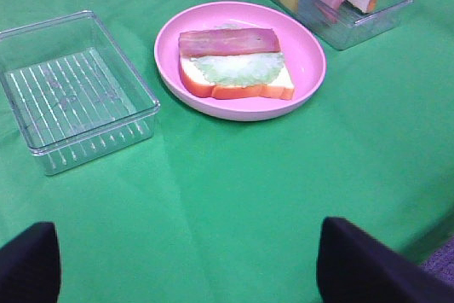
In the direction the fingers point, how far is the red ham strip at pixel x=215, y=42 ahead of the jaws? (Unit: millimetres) 436 mm
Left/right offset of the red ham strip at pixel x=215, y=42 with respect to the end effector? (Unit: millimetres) right 41 mm
